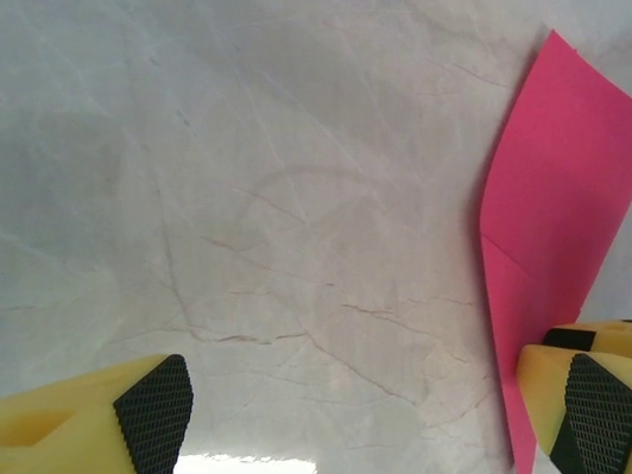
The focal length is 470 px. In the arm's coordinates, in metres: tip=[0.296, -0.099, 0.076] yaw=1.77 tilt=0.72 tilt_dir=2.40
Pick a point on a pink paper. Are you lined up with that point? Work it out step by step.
Pink paper: pixel (576, 146)
Going straight down, the gripper lands at: (260, 308)
Offset right in the image ≈ 0.157 m
Offset up in the image ≈ 0.054 m
Image right, in the arm's axes = (cos(yaw), sin(yaw)) = (cos(1.77), sin(1.77)) = (-0.198, 0.980)
Image up, in the arm's axes = (-sin(yaw), cos(yaw)) = (-0.980, -0.198)
Move = offset right · image right + offset up · image up = 0.157 · (-0.198, 0.980) + 0.054 · (-0.980, -0.198) = (-0.084, 0.143) m
Target = tip + move = (0.296, -0.099) + (-0.084, 0.143) = (0.212, 0.044) m
Distance to move = √((-0.084)² + 0.143²) = 0.166 m
Lined up (within 0.02 m)? 0.166 ≥ 0.02, so no
